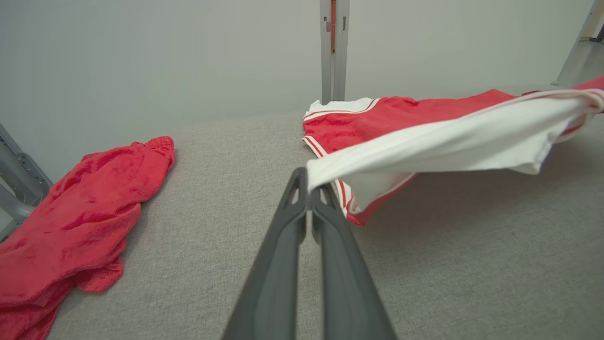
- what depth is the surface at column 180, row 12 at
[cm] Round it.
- Around 58 cm
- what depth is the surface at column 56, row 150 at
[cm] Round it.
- Around 72 cm
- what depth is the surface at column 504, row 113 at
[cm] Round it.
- Around 10 cm
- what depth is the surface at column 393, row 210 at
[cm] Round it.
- Around 23 cm
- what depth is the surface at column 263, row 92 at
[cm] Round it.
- Around 74 cm
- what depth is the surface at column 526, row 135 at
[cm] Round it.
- Around 11 cm
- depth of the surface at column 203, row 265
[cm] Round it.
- Around 20 cm
